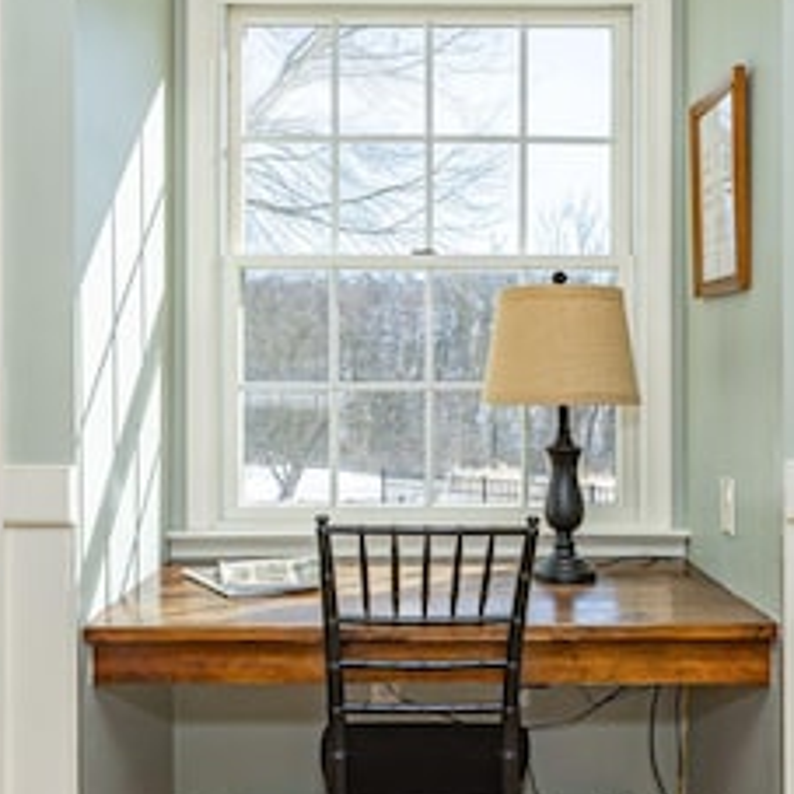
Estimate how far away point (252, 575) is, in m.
2.713
